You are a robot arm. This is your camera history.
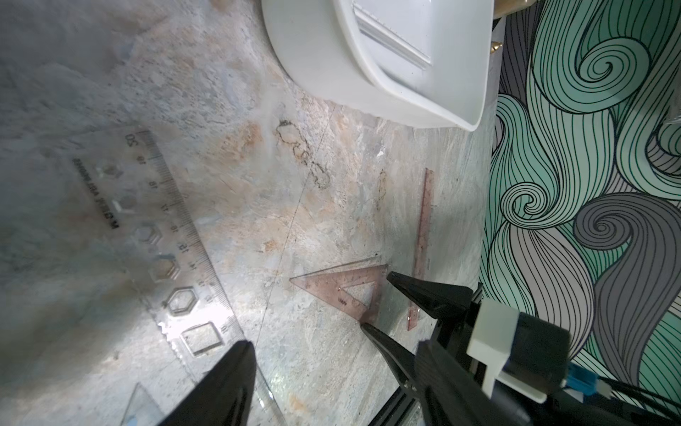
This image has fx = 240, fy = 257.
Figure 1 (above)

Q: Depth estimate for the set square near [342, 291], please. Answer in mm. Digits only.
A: 214
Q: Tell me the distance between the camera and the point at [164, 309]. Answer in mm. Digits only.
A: 114
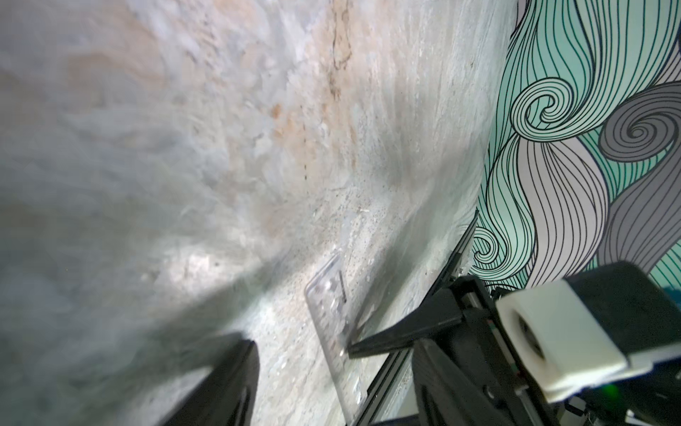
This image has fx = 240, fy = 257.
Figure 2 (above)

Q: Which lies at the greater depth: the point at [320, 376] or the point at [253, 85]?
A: point at [320, 376]
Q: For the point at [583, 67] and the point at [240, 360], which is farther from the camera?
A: point at [583, 67]
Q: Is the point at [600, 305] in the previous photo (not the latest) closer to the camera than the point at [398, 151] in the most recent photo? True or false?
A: false
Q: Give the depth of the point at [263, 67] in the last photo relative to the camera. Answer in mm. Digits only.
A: 78
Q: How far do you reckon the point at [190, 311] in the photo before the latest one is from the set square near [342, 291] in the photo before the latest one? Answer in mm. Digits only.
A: 123
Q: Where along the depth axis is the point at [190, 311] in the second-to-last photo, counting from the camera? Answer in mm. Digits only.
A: 122
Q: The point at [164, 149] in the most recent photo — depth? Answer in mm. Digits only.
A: 62
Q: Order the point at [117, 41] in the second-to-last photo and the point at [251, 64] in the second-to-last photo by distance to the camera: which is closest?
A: point at [117, 41] in the second-to-last photo
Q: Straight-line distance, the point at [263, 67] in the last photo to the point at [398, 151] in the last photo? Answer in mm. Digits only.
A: 117
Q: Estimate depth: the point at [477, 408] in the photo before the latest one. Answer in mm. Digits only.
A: 61
